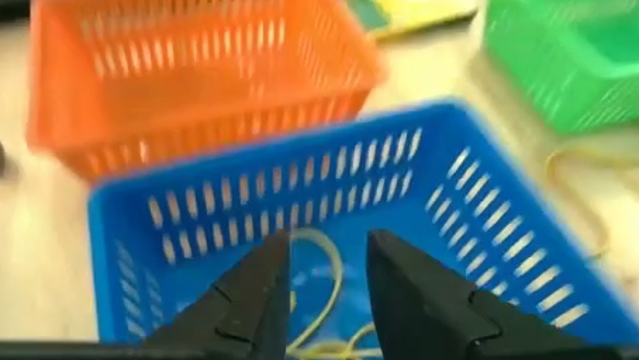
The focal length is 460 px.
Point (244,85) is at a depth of 27.1 cm.
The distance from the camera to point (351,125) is 18.1 cm.
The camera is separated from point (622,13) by 33.6 cm.
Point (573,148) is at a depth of 26.1 cm.
